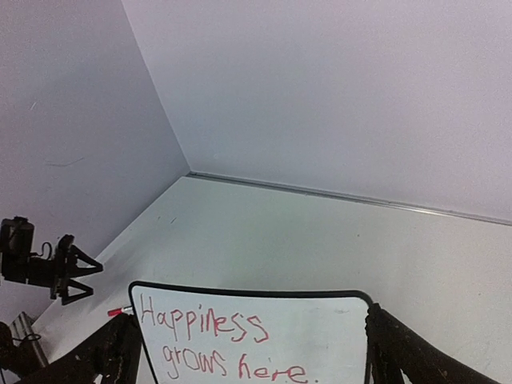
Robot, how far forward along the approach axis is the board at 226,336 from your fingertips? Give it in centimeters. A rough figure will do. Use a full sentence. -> Counting only the direction the gripper points, the board at 226,336 is ahead of the jaw tips by 12 centimeters.
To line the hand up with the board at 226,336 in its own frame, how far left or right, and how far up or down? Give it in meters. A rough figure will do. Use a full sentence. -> The alignment correction needed for the board at 226,336 in the gripper frame is 0.03 meters left and 0.18 meters down.
